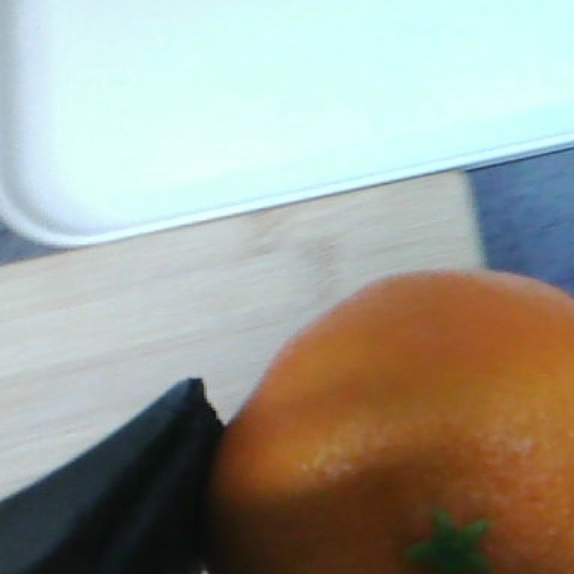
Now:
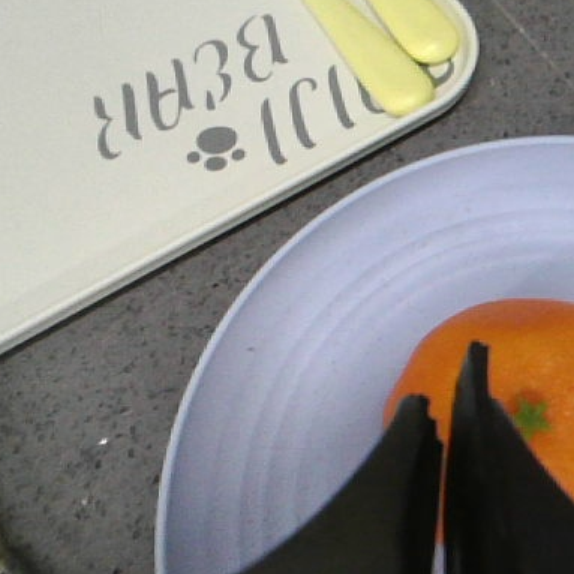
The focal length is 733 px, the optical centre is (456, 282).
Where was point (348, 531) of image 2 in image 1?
on the gripper
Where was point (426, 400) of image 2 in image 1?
out of view
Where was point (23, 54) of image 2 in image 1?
out of view
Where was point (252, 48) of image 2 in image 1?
out of view
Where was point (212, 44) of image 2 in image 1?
out of view
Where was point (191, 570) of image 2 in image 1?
out of view
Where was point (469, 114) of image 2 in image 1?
out of view
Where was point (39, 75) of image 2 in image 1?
out of view
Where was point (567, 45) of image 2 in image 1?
out of view
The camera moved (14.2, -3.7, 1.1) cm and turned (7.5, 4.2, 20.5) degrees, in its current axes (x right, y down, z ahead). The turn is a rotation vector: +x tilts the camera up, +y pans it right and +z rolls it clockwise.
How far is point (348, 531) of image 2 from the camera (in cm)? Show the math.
Same point in image 1: it moves with the camera, so can't triangulate
Estimated depth ≈ 7.8 cm
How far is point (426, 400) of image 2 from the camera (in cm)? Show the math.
Same point in image 1: out of view, so can't triangulate
Estimated depth ≈ 12.1 cm
